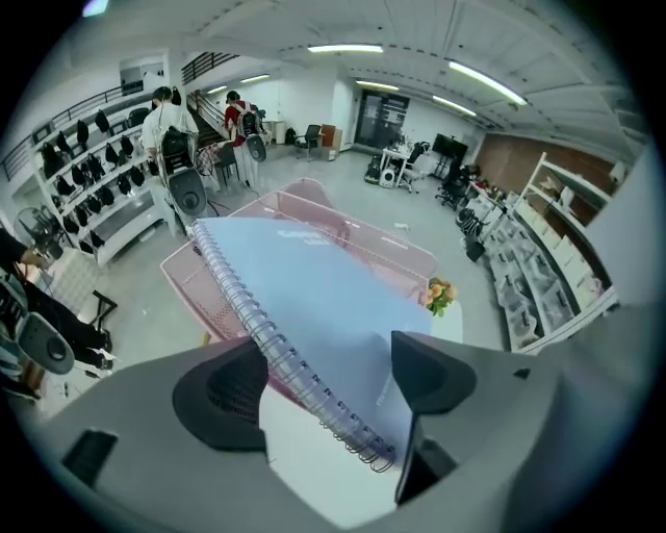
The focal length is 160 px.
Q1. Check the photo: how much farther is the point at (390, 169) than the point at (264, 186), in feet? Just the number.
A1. 1.8

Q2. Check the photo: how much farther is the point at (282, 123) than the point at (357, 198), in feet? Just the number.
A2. 3.3

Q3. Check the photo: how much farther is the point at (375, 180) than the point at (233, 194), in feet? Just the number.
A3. 2.8

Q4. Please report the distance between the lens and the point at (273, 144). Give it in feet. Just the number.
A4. 13.8

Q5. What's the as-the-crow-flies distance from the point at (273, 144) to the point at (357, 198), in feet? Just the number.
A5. 12.7

